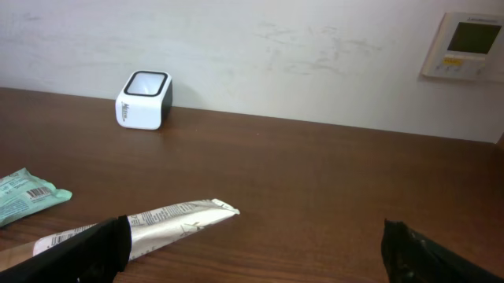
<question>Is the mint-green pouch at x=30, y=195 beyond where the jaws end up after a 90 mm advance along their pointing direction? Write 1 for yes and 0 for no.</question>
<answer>1</answer>
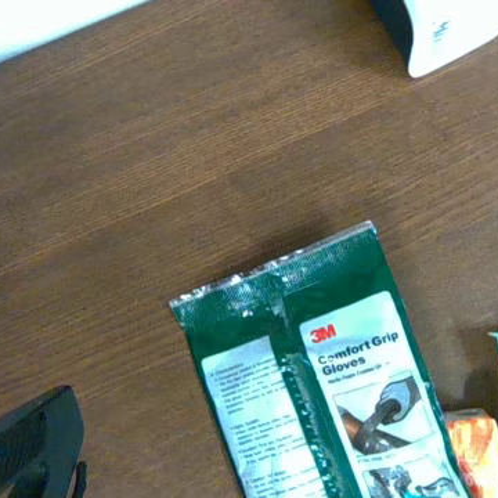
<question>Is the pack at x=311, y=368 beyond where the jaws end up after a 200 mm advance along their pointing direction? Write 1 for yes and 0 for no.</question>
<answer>0</answer>
